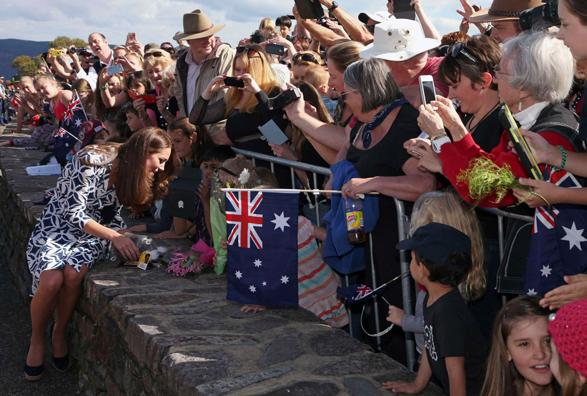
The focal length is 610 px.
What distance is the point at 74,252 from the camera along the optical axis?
16.9ft

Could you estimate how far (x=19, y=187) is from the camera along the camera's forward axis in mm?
8445

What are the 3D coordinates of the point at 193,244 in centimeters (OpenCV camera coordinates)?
(-94, 44, 573)

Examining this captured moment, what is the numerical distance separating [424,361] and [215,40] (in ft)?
16.6

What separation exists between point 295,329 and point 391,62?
6.47 feet

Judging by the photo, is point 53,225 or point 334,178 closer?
point 334,178

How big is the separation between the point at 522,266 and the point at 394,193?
85 cm

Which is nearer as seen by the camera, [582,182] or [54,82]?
[582,182]

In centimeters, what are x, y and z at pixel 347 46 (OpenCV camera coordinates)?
(39, -109, 437)

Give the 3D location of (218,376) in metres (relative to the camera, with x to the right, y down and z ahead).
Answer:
(-0.39, 0.93, 3.16)

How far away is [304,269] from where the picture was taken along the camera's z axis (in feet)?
13.7

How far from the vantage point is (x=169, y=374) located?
335 centimetres

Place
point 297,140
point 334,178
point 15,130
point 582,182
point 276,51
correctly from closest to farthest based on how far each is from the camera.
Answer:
point 582,182
point 334,178
point 297,140
point 276,51
point 15,130

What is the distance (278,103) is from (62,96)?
686cm

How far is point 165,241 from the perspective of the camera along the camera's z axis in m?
5.91

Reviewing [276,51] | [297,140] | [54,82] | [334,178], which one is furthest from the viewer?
[54,82]

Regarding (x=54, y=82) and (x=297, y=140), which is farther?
(x=54, y=82)

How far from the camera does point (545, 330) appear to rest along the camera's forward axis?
91.9 inches

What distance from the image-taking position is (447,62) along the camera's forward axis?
132 inches

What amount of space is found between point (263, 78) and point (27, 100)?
12630 mm

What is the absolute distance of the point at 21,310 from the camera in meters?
7.13

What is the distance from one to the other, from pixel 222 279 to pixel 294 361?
169cm

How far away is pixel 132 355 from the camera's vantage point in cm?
407
